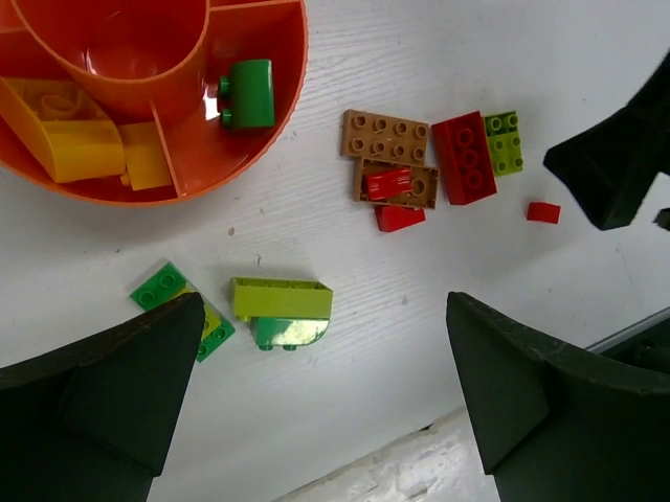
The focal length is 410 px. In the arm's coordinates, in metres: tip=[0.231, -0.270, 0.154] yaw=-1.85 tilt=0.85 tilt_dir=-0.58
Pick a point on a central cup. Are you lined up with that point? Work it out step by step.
Central cup: pixel (116, 47)
Where the gripper would land if lowered straight down: (263, 262)
Error right in the picture ≈ -0.083 m
Error up in the picture ≈ 0.125 m
Picture right, in the arm's axes = (cos(yaw), sin(yaw)) = (cos(-1.85), sin(-1.85)) = (-0.276, -0.961)
Picture up, in the arm's axes = (-sin(yaw), cos(yaw)) = (0.961, -0.276)
Move = error right · picture right + error up · picture up = -0.083 · (-0.276, -0.961) + 0.125 · (0.961, -0.276) = (0.143, 0.045) m
New position = tip + move = (0.231, -0.270) + (0.143, 0.045) = (0.374, -0.225) m
Length of the move = √(0.143² + 0.045²) = 0.150 m
Lined up (within 0.02 m)? 0.150 ≥ 0.02, so no
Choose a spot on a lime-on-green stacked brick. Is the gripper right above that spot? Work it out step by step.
Lime-on-green stacked brick: pixel (281, 312)
Where the gripper would land if lowered straight down: (263, 262)
Error right in the picture ≈ 0.006 m
Error up in the picture ≈ -0.028 m
Picture right, in the arm's axes = (cos(yaw), sin(yaw)) = (cos(-1.85), sin(-1.85)) = (-0.276, -0.961)
Picture up, in the arm's axes = (-sin(yaw), cos(yaw)) = (0.961, -0.276)
Move = error right · picture right + error up · picture up = 0.006 · (-0.276, -0.961) + (-0.028) · (0.961, -0.276) = (-0.029, 0.002) m
New position = tip + move = (0.231, -0.270) + (-0.029, 0.002) = (0.202, -0.268) m
Length of the move = √((-0.029)² + 0.002²) = 0.029 m
Lined up (within 0.02 m)? 0.029 ≥ 0.02, so no
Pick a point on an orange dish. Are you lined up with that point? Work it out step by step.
Orange dish: pixel (295, 73)
Where the gripper would land if lowered straight down: (263, 262)
Error right in the picture ≈ 0.002 m
Error up in the picture ≈ 0.097 m
Picture right, in the arm's axes = (cos(yaw), sin(yaw)) = (cos(-1.85), sin(-1.85)) = (-0.276, -0.961)
Picture up, in the arm's axes = (-sin(yaw), cos(yaw)) = (0.961, -0.276)
Move = error right · picture right + error up · picture up = 0.002 · (-0.276, -0.961) + 0.097 · (0.961, -0.276) = (0.093, -0.029) m
New position = tip + move = (0.231, -0.270) + (0.093, -0.029) = (0.324, -0.299) m
Length of the move = √(0.093² + (-0.029)²) = 0.097 m
Lined up (within 0.02 m)? 0.097 ≥ 0.02, so no
